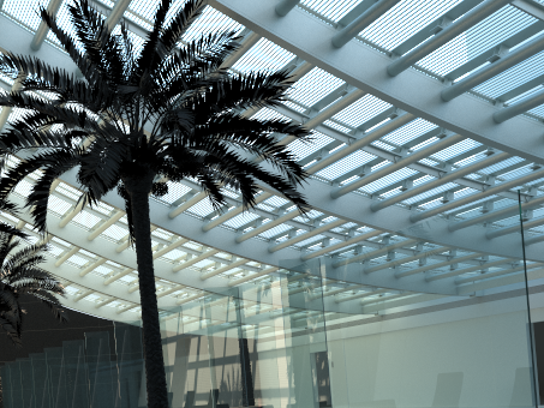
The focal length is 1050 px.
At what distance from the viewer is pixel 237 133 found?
51.0 feet

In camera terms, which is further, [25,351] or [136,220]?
[25,351]

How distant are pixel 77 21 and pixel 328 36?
3.64 meters

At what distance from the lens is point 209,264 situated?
33167 mm

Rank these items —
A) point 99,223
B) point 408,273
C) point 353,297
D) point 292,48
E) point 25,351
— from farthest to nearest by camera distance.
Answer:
point 25,351, point 99,223, point 292,48, point 353,297, point 408,273

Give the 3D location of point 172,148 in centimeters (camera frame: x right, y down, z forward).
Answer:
(-151, -81, 1611)

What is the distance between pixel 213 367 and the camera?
1440 cm

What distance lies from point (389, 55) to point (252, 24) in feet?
7.39

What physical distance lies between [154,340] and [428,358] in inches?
227

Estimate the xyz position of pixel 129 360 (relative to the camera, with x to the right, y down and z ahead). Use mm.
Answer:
(-2725, 2969, 19717)

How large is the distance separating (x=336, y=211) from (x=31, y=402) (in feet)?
49.1

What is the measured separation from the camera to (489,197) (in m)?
21.7

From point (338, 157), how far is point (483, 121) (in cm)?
388

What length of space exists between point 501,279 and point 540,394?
27.6m

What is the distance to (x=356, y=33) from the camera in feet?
50.7

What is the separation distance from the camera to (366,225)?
22.7 metres

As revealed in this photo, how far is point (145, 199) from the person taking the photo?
15.1 m

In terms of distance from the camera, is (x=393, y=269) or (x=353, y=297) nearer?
(x=393, y=269)

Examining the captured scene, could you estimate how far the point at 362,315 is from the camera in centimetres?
1115

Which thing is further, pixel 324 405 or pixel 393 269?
pixel 324 405

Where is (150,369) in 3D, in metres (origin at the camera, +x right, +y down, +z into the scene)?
(-1.71, 2.32, 14.59)

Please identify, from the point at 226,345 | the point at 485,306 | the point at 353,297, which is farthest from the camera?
the point at 226,345

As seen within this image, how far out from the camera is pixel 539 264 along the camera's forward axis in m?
26.5
